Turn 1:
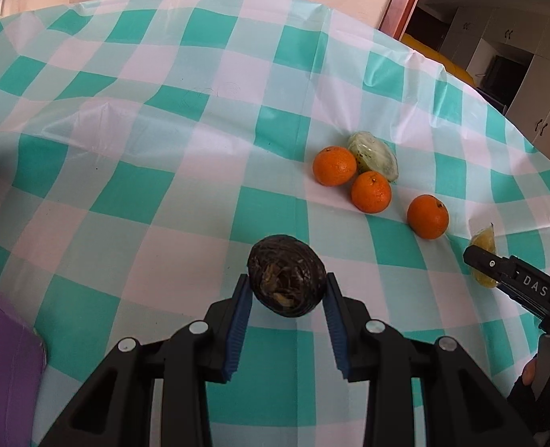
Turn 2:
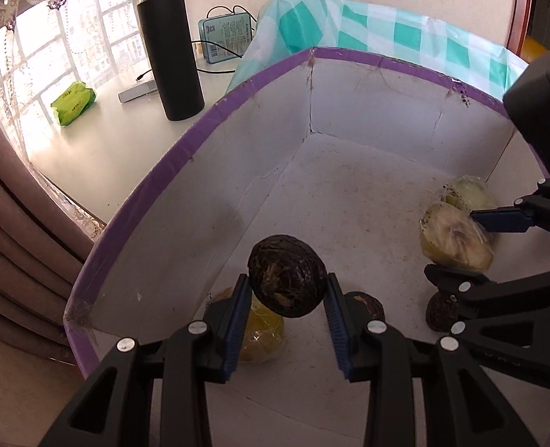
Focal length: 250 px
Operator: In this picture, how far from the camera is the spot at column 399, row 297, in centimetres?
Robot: 18.0 centimetres
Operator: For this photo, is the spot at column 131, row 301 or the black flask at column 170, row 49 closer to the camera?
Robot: The spot at column 131, row 301
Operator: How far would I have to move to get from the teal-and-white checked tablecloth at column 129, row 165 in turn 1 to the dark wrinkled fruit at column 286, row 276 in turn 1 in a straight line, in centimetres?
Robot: 17.1 centimetres
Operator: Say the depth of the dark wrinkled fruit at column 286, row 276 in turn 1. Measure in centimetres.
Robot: 10.7 centimetres
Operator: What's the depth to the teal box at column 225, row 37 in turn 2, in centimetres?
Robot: 46.7 centimetres
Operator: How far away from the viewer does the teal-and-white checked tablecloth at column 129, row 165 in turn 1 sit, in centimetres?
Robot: 18.6 centimetres
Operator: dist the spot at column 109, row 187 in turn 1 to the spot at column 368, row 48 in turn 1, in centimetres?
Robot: 32.0 centimetres
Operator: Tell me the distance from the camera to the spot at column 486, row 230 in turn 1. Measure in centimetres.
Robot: 16.8 centimetres
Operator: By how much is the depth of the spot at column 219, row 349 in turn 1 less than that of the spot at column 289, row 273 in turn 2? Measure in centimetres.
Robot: 3.7 centimetres
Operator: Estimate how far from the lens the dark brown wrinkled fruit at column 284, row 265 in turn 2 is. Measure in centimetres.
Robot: 10.7 centimetres
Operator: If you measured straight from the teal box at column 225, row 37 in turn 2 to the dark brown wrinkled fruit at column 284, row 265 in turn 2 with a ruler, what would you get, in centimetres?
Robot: 60.5 centimetres
